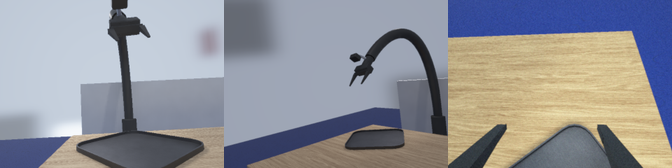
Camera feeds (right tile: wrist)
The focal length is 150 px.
Q: Who's farther from the camera here, pixel (663, 60) or pixel (495, 77)? Answer in JSON.
A: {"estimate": "pixel (663, 60)"}
Q: Distance of pixel (580, 111) from the lens? Measure in m. Answer in JSON.
A: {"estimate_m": 0.427}
Q: Is pixel (505, 63) less than 0.2 m out from the lens? Answer in JSON.
A: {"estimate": false}
Q: how far is pixel (663, 60) from pixel (505, 63) in real life
Measure in m. Answer in JSON.
A: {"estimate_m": 1.659}
Q: Between pixel (658, 53) and pixel (499, 59), how far is it? Measure in m. Answer in JSON.
A: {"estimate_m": 1.707}
